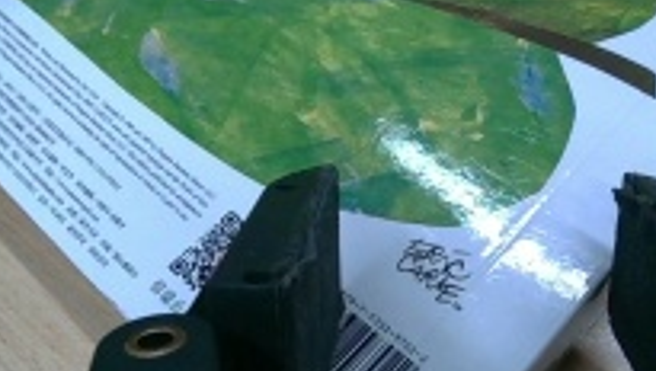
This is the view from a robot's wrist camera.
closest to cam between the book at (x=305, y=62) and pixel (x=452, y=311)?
Pixel (x=452, y=311).
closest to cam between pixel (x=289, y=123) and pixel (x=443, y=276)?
Pixel (x=443, y=276).
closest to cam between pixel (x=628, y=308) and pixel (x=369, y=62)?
Pixel (x=628, y=308).
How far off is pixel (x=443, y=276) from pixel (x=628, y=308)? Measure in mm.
25 millimeters.
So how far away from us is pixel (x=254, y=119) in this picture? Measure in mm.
124 millimeters.
